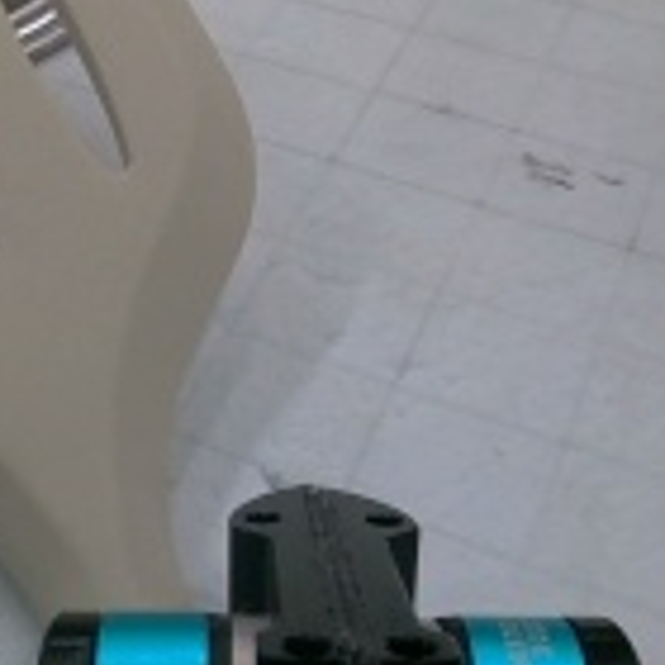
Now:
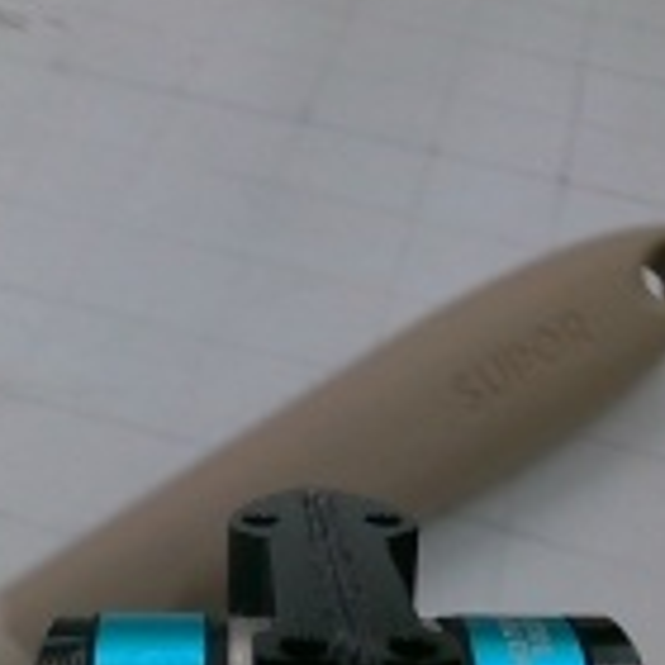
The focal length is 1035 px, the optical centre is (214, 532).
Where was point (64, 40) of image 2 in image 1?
[625, 207]
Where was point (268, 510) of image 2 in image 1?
on the gripper
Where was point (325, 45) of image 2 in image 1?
out of view
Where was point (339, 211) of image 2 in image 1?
out of view
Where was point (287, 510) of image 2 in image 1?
on the gripper
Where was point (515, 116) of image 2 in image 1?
out of view
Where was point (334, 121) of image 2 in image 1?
out of view
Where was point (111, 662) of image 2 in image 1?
on the gripper
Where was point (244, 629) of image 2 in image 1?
on the gripper
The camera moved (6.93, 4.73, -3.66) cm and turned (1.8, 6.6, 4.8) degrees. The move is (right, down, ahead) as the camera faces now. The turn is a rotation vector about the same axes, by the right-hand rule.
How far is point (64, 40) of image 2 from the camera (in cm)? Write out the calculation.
Same point in image 1: (625, 207)
Lens distortion: small
With the camera's turn undone = (625, 207) rotated by (-1.8, -6.6, -4.8) degrees = (464, 227)
Shift in x = 464 − 64 = 400 px
Pixels from centre = 464 − 214 = 250 px
Depth = (focal length × move right − pixels from centre × move ahead) ÷ shift = (1035 × 6.93 − 250 × (-3.66)) ÷ 400 = (7172.55 − (-915)) ÷ 400 = 8087.55 ÷ 400 = 20.2 cm
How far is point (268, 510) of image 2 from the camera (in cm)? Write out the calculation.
Same point in image 1: it moves with the camera, so can't triangulate
Depth by eye ≈ 9.2 cm
